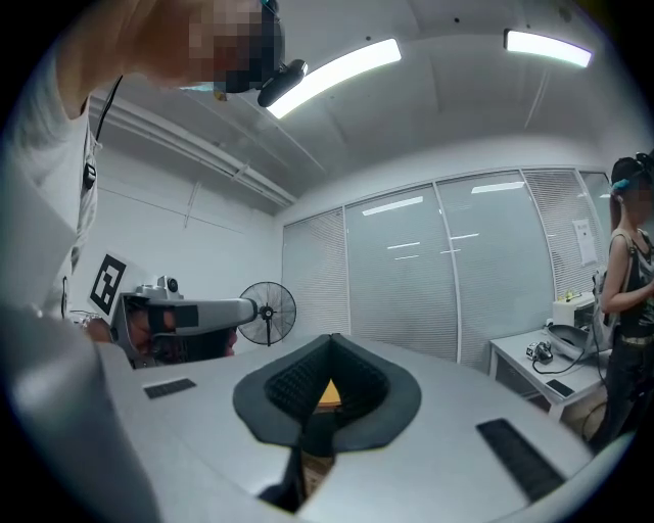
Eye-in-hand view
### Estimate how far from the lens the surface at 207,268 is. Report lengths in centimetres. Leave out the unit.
154.3

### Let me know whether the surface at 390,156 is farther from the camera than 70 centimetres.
Yes

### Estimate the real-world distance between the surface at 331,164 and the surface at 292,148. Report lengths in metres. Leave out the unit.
0.726

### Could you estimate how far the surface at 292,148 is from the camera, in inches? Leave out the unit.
85.7

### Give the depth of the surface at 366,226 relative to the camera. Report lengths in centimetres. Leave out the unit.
173.2

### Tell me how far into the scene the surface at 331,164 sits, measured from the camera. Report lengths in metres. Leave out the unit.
2.157

